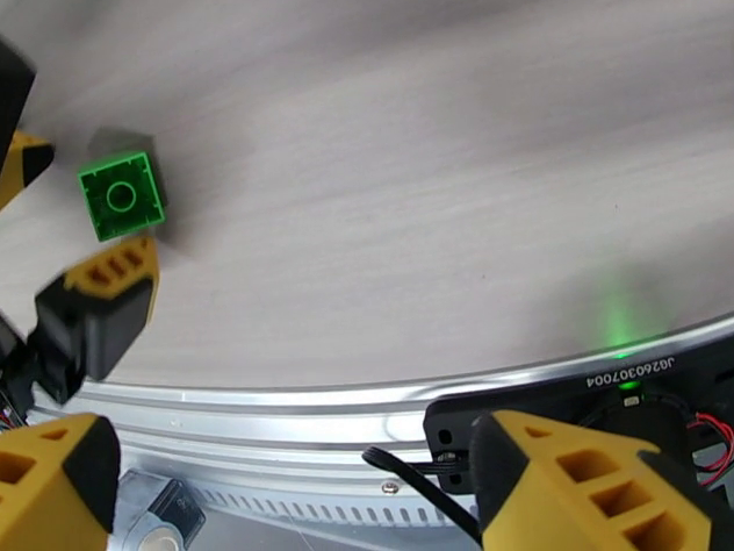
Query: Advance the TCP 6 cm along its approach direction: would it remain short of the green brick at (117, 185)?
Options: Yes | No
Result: Yes
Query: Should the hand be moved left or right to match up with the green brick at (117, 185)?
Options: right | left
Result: left
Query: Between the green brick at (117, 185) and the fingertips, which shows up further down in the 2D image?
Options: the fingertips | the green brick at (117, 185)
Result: the fingertips
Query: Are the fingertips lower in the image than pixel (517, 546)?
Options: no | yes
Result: no
